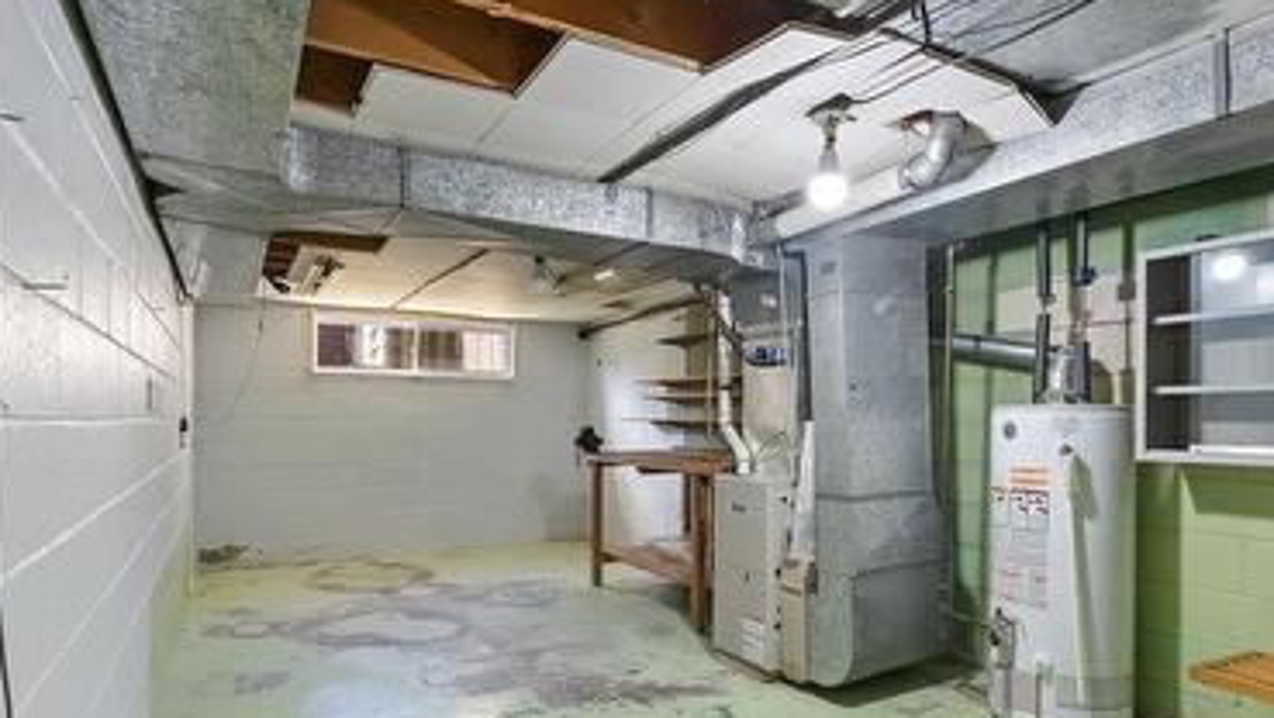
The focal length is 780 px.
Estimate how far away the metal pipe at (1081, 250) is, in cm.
319.7
